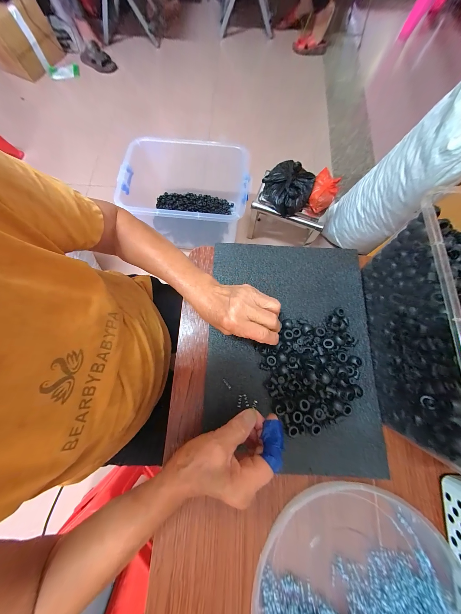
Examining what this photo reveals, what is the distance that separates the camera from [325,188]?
0.703 meters

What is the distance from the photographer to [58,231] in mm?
216

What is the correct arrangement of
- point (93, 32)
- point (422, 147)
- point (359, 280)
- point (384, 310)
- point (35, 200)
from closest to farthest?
point (35, 200)
point (384, 310)
point (359, 280)
point (422, 147)
point (93, 32)

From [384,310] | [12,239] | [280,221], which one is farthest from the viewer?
[280,221]

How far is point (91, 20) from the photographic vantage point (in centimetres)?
121.3

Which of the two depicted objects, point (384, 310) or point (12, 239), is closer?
point (12, 239)

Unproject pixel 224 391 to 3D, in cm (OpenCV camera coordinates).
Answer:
(-0.9, 12.1, 27.9)

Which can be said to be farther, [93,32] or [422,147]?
[93,32]

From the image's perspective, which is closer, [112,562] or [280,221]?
[112,562]

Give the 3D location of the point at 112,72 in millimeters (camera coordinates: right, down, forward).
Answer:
(-811, -1616, 1339)

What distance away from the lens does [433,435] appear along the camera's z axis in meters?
0.201

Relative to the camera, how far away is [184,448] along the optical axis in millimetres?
201

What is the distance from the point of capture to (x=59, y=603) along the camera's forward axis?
181 millimetres

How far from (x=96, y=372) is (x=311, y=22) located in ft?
7.693

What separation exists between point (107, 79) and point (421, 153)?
2058mm

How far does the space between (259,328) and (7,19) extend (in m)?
2.285

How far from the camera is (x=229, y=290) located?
0.830 ft

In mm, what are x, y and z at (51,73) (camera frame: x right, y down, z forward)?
(-1136, -1484, 1233)

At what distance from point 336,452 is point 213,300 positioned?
10.39 inches

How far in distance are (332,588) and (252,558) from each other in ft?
0.321

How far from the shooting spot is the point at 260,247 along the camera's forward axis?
342 mm

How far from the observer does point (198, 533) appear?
0.249m

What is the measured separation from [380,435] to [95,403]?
383 mm
